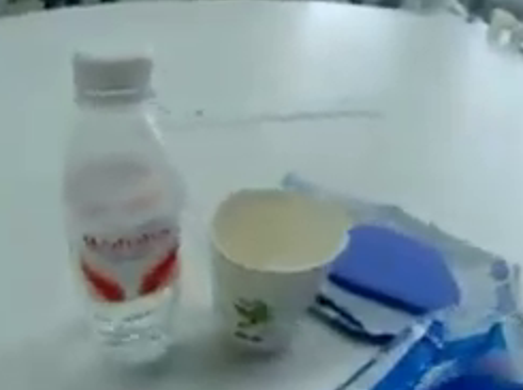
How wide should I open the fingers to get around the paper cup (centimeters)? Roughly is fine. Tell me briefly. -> About 6 cm.
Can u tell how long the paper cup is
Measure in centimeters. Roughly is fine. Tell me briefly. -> Estimated 9 cm.
